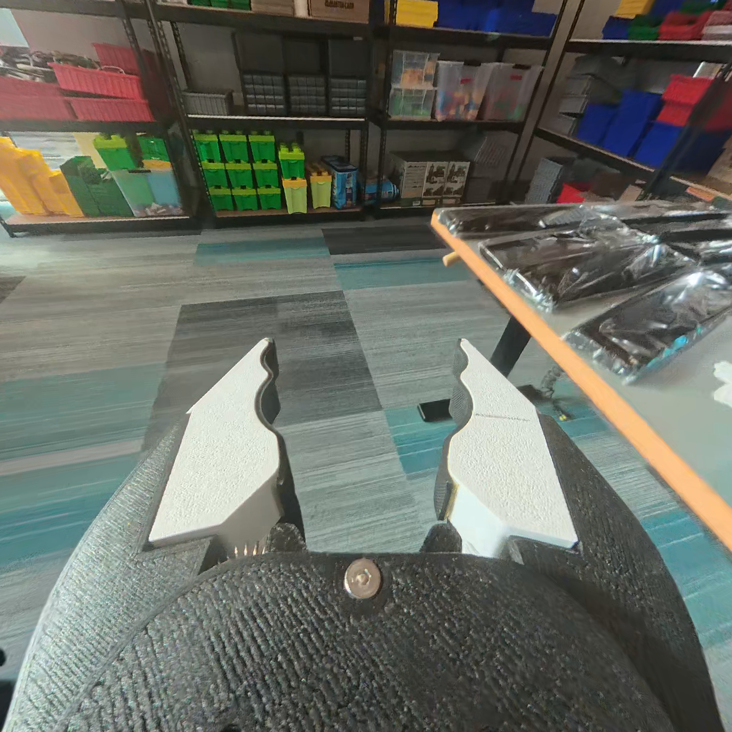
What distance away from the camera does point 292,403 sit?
1298mm

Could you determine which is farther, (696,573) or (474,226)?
(696,573)

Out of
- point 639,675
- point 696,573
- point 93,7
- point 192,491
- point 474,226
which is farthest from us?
point 93,7

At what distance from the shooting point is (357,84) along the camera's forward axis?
2.054m

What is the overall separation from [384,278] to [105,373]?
157.3 cm

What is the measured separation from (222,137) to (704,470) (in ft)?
9.161

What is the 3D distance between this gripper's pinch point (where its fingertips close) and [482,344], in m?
1.605

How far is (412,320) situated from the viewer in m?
1.739

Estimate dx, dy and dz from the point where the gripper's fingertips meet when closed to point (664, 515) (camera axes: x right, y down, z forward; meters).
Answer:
(1.031, 0.529, 0.908)

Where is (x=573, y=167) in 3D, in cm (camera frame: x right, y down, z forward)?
(169.9, -162.8, 251.4)

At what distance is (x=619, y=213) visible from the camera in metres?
0.739

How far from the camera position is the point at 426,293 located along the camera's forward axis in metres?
1.942

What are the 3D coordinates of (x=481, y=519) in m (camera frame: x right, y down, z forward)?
(0.024, 0.032, 0.065)

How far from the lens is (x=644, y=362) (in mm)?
385

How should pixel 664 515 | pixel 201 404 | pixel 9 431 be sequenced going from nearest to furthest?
pixel 201 404
pixel 664 515
pixel 9 431

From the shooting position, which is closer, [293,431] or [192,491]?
[192,491]

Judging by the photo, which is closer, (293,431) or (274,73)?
(293,431)

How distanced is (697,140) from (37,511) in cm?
341.2

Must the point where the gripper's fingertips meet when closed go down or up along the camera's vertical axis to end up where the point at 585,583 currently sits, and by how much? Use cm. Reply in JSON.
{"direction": "down", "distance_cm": 5.1}

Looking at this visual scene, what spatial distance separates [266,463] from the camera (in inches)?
2.94

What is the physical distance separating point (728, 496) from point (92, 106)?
2.940 m

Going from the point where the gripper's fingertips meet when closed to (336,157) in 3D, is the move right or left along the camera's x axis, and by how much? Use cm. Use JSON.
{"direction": "left", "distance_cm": 25.0}

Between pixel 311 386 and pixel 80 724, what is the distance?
135.2 centimetres

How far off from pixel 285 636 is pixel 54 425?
1643 millimetres

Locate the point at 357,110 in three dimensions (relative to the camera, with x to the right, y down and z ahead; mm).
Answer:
(-63, -1794, 2158)

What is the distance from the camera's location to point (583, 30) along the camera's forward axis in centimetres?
252.2

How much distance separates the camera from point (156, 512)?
0.064 meters
